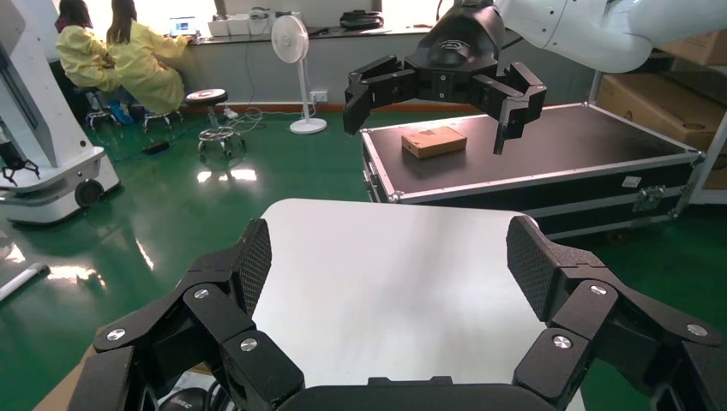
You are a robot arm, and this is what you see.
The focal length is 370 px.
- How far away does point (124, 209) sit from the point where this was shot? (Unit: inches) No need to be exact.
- about 84 in
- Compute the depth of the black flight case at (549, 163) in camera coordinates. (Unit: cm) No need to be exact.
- about 144 cm
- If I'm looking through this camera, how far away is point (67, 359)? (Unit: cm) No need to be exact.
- about 136 cm
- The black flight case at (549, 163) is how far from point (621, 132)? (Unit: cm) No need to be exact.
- about 53 cm
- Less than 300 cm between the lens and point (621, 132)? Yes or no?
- yes
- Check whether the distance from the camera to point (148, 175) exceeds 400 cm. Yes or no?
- no
